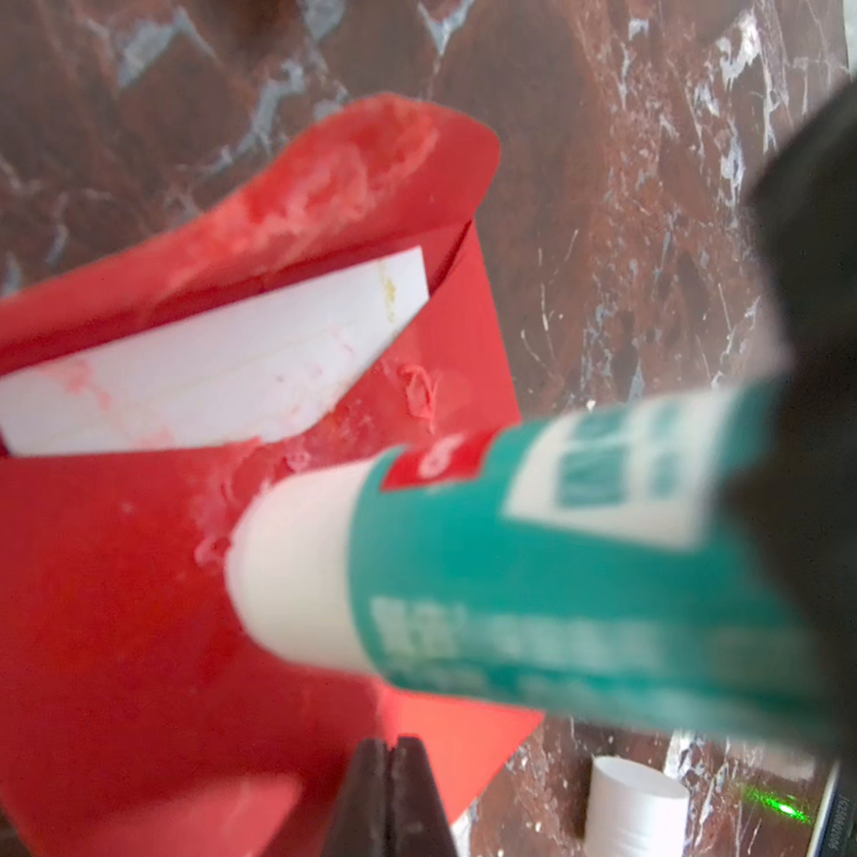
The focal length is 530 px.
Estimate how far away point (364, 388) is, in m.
0.10
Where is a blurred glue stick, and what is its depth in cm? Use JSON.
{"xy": [495, 561], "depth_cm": 3.7}
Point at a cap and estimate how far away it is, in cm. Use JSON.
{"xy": [635, 830], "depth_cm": 13.2}
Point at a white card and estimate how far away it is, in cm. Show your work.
Location: (210, 367)
Edges: (9, 449), (408, 323)
Size in the image = √((408 − 9)² + (449 − 323)²) = 418 px
Real size ≈ 6.6 cm
Depth = focal length × real size ÷ size in the image = 530 × 6.6 ÷ 418 = 8.4 cm
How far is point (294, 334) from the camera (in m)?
0.09
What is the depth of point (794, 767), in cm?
27.7
